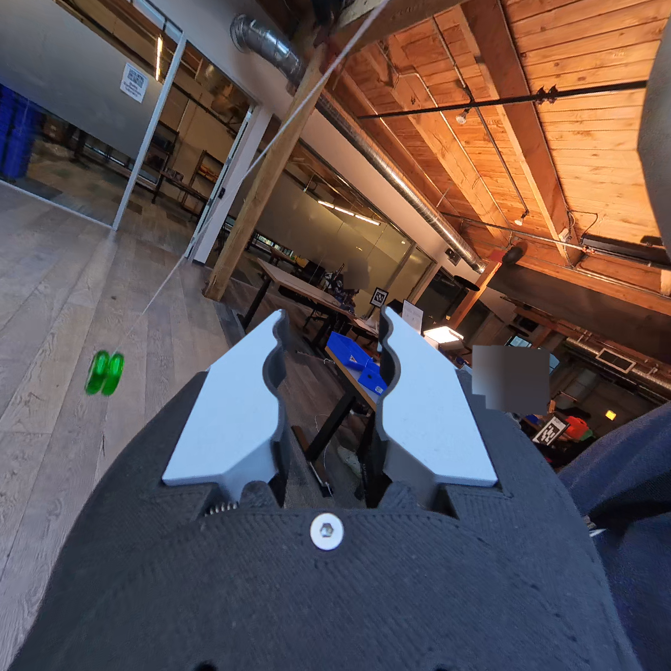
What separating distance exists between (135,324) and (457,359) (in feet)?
10.85

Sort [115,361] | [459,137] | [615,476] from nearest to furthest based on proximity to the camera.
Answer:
1. [615,476]
2. [115,361]
3. [459,137]

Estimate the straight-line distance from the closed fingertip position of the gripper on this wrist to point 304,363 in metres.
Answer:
3.20

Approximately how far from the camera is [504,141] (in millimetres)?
3446

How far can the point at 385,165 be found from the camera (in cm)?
403.2

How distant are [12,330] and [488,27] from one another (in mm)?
3814

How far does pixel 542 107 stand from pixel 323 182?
304.8 centimetres

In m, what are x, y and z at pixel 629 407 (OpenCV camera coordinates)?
(4.896, 1.200, 4.681)

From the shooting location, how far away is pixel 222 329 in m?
2.90

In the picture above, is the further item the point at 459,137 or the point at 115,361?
the point at 459,137

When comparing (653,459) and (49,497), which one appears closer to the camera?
(653,459)

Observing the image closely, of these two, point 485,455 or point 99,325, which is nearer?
point 485,455

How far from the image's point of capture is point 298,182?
187.29 inches

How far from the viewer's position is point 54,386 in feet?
4.46

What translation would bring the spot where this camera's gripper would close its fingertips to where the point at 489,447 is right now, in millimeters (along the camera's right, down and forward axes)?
(38, 42, -84)

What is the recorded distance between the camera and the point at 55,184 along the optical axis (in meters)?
3.99

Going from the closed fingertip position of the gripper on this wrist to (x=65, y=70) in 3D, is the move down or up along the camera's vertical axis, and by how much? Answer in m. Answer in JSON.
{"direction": "up", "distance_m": 2.728}

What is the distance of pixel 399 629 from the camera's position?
0.131 feet

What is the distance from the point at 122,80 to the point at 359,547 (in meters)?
4.82

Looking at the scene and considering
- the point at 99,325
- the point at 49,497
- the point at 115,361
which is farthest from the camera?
the point at 99,325

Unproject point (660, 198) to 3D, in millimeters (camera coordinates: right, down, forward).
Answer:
(308, -130, 267)

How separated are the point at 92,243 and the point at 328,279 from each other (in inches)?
121.61

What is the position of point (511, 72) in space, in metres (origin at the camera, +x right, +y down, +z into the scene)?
(1.544, -2.307, 2.466)

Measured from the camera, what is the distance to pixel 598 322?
4.43 metres

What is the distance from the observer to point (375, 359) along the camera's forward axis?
211.2 cm

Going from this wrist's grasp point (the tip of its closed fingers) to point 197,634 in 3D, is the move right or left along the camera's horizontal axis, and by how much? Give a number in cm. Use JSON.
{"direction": "left", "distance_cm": 1.9}

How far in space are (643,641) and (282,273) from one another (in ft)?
11.26
